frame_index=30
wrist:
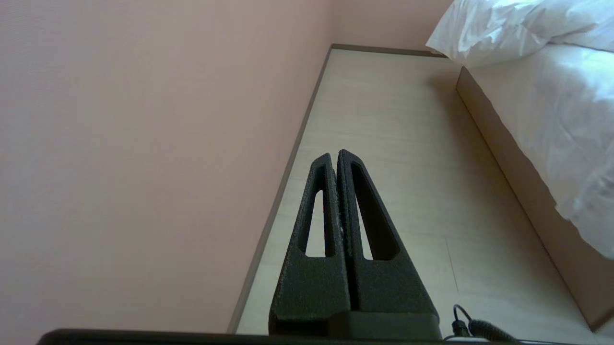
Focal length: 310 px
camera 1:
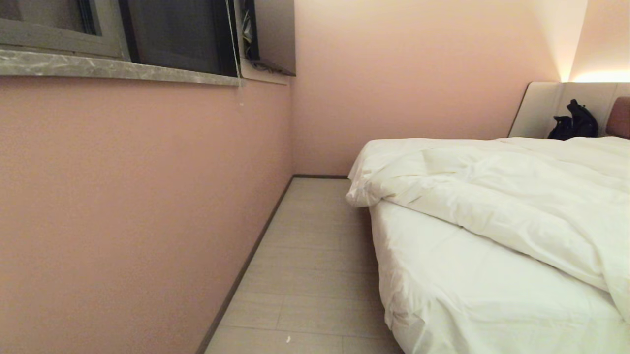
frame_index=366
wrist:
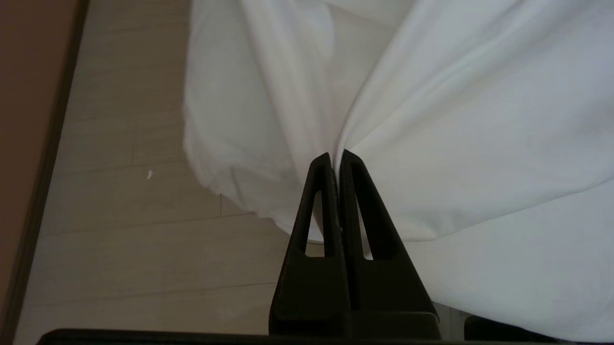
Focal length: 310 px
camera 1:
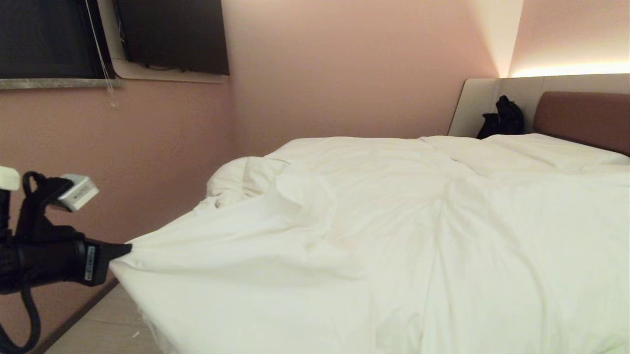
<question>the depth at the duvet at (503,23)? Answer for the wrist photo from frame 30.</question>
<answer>about 34.5 inches</answer>
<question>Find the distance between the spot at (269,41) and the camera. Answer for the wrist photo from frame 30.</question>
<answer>about 30.3 inches</answer>
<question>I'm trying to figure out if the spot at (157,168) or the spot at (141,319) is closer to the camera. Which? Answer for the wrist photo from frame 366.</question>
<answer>the spot at (141,319)</answer>
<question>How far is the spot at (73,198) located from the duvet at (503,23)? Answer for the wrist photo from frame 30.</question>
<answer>about 42.3 inches</answer>
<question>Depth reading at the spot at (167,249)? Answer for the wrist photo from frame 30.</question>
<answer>about 16.4 inches</answer>
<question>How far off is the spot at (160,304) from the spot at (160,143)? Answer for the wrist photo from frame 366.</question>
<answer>about 19.1 inches</answer>
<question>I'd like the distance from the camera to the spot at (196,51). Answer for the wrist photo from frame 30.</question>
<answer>about 16.8 inches</answer>
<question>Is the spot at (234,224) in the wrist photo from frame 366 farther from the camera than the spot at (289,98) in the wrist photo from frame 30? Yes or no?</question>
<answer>no</answer>
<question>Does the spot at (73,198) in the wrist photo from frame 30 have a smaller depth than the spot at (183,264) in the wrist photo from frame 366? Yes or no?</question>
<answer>yes</answer>
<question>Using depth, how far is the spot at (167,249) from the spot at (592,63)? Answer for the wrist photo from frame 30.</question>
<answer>about 36.6 inches</answer>
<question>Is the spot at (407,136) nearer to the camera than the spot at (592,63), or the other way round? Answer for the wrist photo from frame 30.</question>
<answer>the spot at (592,63)</answer>
